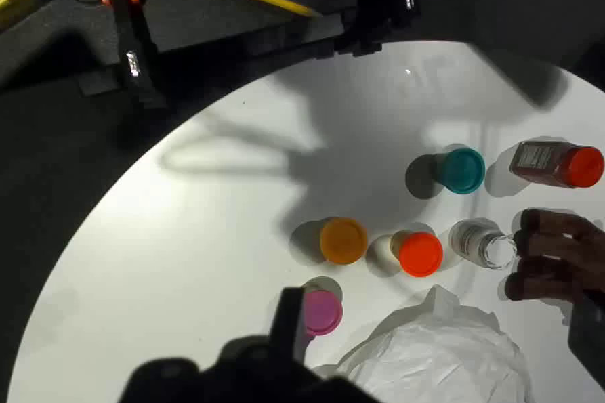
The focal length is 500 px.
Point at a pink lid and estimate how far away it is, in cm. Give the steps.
Position in the image: (322, 305)
Edge pixels: (322, 290), (322, 334)
Size in the image = 334 − 290 = 44 px
True size ≈ 4.8 cm
Depth = focal length × true size / size in the image = 500 × 4.8 / 44 = 54.5 cm
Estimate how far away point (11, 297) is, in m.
1.16
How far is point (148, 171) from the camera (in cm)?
51.6
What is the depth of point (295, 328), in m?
0.13
